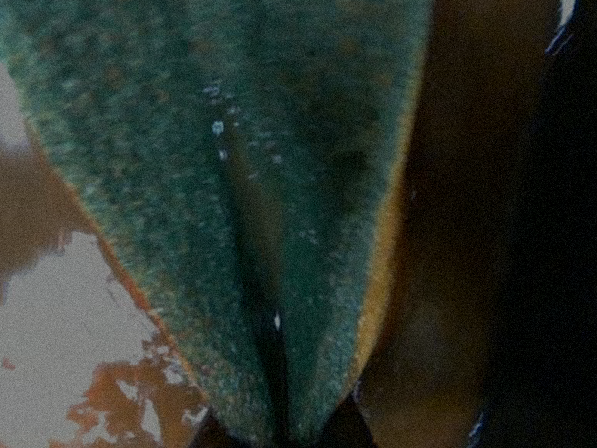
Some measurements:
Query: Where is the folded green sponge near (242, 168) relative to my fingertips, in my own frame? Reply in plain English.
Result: Approximately 0.7 cm left, 4.1 cm up and 1.2 cm forward.
